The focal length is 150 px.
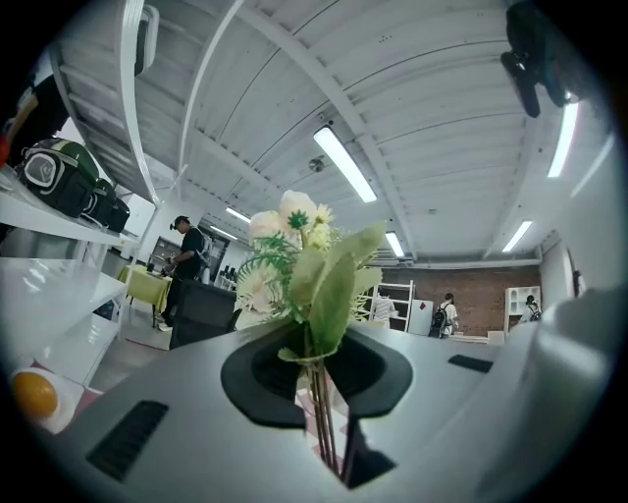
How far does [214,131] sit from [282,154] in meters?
1.174

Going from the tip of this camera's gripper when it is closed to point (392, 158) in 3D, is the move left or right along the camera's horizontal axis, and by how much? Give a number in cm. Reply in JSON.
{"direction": "right", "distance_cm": 104.3}

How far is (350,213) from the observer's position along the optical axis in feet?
9.937

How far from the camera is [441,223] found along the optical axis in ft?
7.814

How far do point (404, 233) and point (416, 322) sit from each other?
2277 mm

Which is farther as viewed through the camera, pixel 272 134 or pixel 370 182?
pixel 370 182

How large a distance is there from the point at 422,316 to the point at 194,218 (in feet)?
22.977

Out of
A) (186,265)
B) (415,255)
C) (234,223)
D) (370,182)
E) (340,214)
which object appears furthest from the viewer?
(234,223)

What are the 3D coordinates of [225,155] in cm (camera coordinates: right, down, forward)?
(-144.6, -151.6, 205.7)

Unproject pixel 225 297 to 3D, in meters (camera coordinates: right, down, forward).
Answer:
(-0.629, 0.377, 0.963)

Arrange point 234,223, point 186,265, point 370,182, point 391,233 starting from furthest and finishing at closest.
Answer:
point 234,223 → point 391,233 → point 370,182 → point 186,265

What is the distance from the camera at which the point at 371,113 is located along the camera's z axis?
1.169 m

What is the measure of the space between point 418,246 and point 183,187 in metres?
6.635

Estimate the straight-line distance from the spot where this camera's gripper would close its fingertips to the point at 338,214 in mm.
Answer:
3217

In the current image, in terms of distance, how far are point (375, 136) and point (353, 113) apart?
0.396 metres

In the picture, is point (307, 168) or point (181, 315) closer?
point (181, 315)

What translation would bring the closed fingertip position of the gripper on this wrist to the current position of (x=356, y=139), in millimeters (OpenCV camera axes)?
(475, -1189, 1227)

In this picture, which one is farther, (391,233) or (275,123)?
(391,233)

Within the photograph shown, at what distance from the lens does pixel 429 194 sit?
188.4 cm

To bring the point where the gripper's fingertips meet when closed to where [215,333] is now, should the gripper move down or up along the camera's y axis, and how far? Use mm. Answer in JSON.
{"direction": "down", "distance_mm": 640}

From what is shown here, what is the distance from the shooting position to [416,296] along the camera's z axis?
3.537 m

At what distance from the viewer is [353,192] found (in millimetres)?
2401

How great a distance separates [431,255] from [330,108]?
443.7 centimetres

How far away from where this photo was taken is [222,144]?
76.94 inches

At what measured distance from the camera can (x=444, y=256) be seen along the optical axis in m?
3.347

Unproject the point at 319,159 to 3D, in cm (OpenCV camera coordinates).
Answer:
(9.5, -100.6, 158.3)

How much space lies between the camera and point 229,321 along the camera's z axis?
1017 mm
